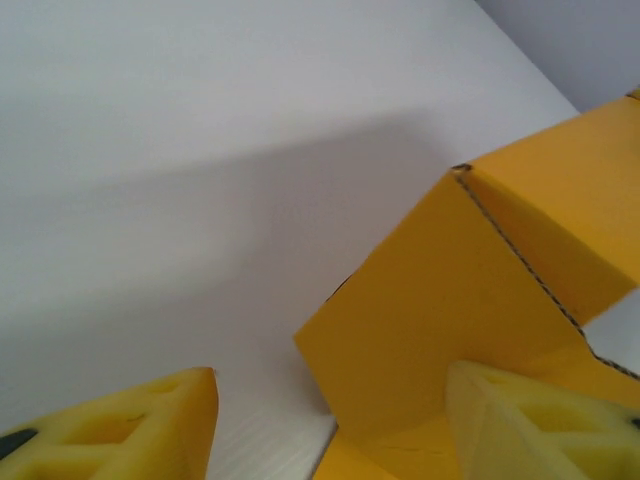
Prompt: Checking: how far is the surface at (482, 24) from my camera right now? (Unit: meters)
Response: Approximately 0.620 meters.

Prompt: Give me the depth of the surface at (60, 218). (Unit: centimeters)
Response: Approximately 15.1 centimeters.

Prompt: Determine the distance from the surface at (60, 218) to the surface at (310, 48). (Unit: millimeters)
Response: Approximately 236 millimeters.

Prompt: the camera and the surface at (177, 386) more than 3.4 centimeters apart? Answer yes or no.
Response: Yes.

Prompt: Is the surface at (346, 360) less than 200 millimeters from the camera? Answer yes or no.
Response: Yes.

